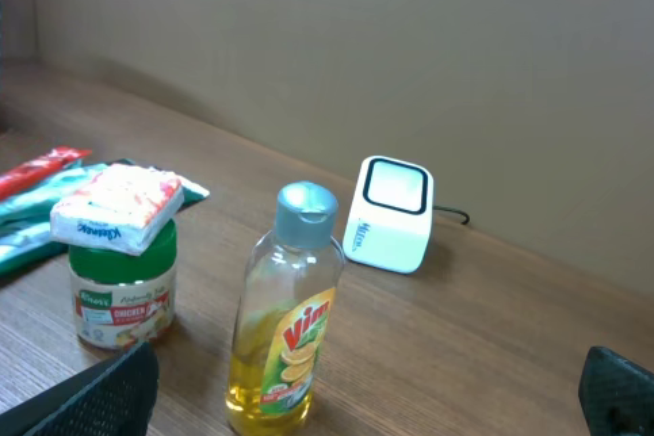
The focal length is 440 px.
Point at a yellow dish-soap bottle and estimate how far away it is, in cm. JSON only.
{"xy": [297, 259], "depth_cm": 22.6}
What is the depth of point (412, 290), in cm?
46.1
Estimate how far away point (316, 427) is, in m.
0.29
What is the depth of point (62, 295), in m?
0.34
